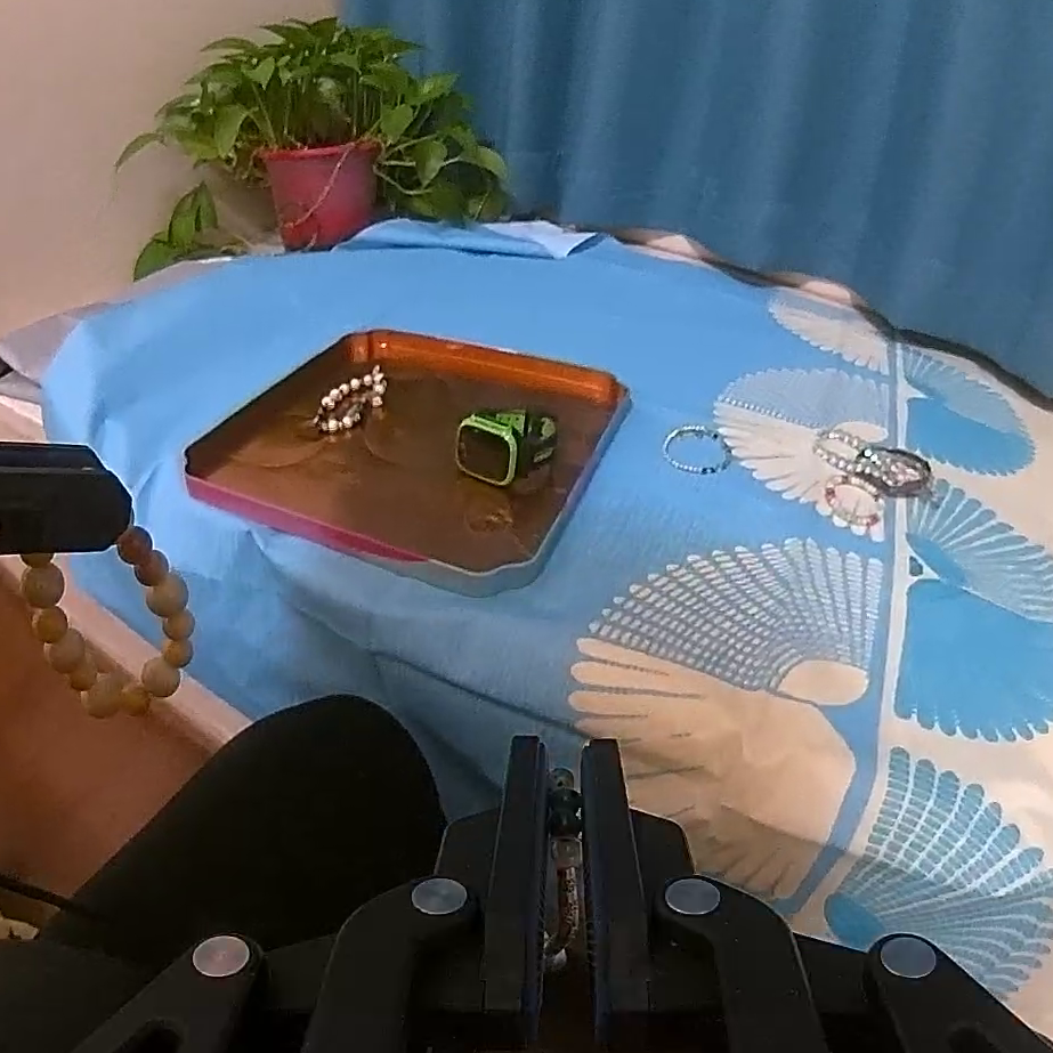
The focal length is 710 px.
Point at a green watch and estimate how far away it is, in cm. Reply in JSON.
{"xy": [501, 447], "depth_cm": 42.1}
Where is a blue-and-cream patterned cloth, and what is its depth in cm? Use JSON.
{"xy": [1009, 720], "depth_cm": 32.7}
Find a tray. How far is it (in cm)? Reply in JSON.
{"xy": [381, 494], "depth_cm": 42.5}
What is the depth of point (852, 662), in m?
0.353
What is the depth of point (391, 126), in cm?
57.8
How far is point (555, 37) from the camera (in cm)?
67.4
